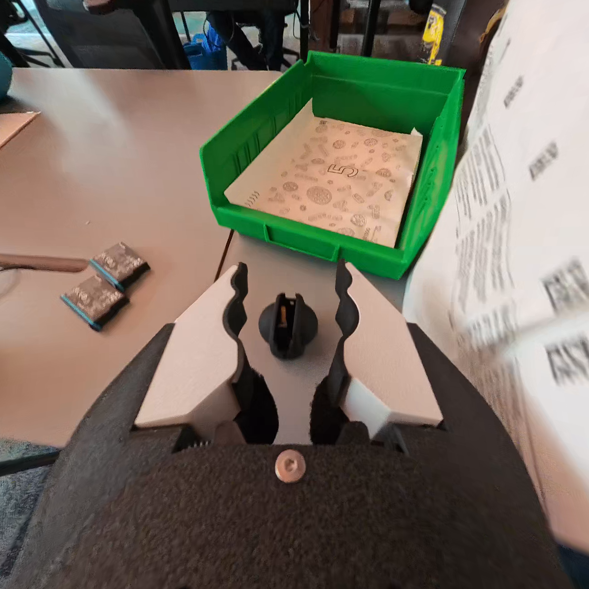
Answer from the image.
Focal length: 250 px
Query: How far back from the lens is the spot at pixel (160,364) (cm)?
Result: 7.6 cm.
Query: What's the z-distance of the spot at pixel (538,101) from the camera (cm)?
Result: 9.8 cm.
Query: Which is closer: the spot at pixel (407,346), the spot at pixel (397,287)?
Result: The spot at pixel (407,346).
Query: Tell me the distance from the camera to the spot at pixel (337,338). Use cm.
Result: 23.4 cm.
